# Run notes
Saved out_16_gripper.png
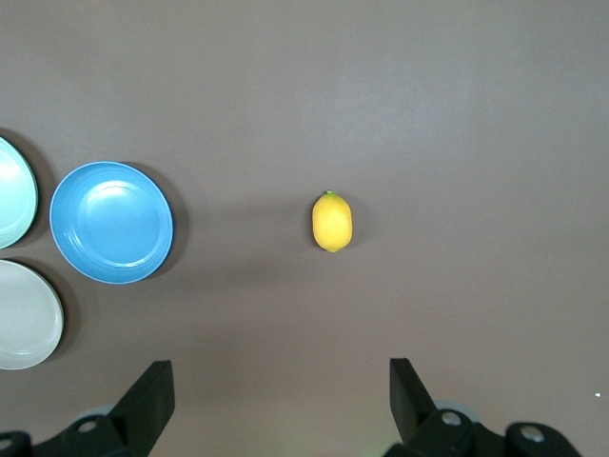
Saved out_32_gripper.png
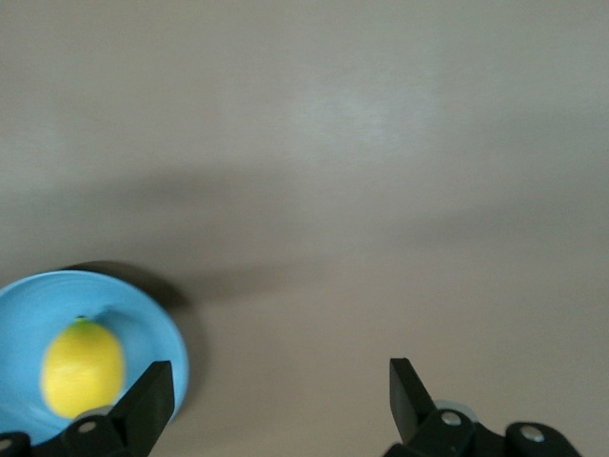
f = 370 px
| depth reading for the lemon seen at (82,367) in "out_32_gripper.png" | 32 cm |
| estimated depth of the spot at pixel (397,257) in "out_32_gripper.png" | 39 cm |
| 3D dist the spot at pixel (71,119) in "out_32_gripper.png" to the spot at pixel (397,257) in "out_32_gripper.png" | 34 cm |
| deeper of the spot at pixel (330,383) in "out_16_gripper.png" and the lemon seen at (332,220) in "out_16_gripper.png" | The spot at pixel (330,383) in "out_16_gripper.png" |
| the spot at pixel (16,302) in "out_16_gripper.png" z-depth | 63 cm |
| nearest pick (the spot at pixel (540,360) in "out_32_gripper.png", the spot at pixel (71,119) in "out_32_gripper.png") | The spot at pixel (71,119) in "out_32_gripper.png" |
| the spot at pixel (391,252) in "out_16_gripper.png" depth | 60 cm |
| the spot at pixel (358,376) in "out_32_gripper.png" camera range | 41 cm |
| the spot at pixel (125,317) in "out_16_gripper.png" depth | 64 cm |
